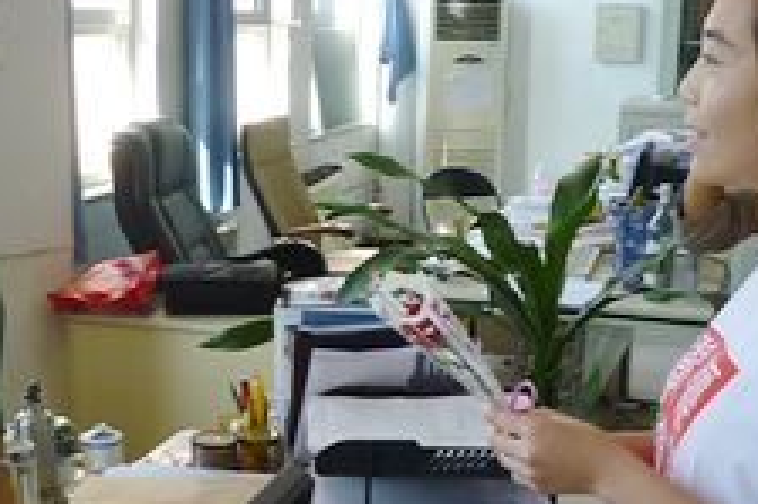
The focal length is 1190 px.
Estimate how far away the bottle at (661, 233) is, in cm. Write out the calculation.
Edge pixels: (665, 183), (656, 296)
Physical size ~ 34.0 cm
Apparent size = sqrt((665 - 656)**2 + (296 - 183)**2) = 113 px
Distance = focal length * physical size / apparent size = 1190 * 34.0 / 113 = 358.1 cm
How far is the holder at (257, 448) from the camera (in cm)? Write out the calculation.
Edge pixels: (235, 448), (283, 448)
Physical size ~ 8.7 cm
Apparent size = 283 - 235 = 48 px
Distance = focal length * physical size / apparent size = 1190 * 8.7 / 48 = 215.7 cm
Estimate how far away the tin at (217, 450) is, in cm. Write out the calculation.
Edge pixels: (191, 449), (238, 449)
Physical size ~ 8.5 cm
Apparent size = 238 - 191 = 47 px
Distance = focal length * physical size / apparent size = 1190 * 8.5 / 47 = 215.2 cm
